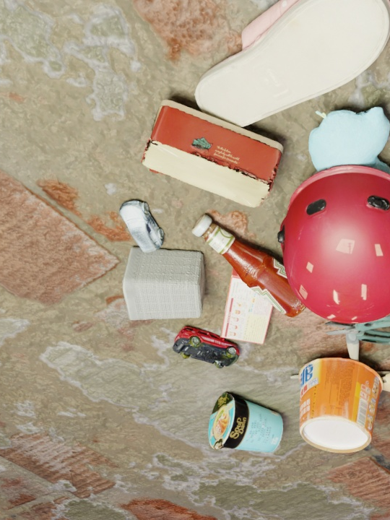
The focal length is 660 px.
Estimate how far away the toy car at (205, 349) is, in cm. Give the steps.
Edges: (175, 338), (238, 356)
Physical span ≈ 11.7 cm
Span in the image = √((238 - 175)² + (356 - 338)²) = 66 px
Distance = focal length × physical span / span in the image = 660 × 11.7 / 66 = 117.0 cm
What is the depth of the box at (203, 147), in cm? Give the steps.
Edges: (151, 131), (274, 177)
Physical span ≈ 17.0 cm
Span in the image = √((274 - 151)² + (177 - 131)²) = 131 px
Distance = focal length × physical span / span in the image = 660 × 17.0 / 131 = 85.6 cm
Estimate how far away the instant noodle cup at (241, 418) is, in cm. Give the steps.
Edges: (208, 422), (283, 422)
Physical span ≈ 14.4 cm
Span in the image = 283 - 208 = 75 px
Distance = focal length × physical span / span in the image = 660 × 14.4 / 75 = 126.7 cm
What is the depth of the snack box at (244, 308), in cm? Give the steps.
Edges: (235, 271), (221, 336)
Physical span ≈ 11.0 cm
Span in the image = √((235 - 221)² + (336 - 271)²) = 66 px
Distance = focal length × physical span / span in the image = 660 × 11.0 / 66 = 110.0 cm
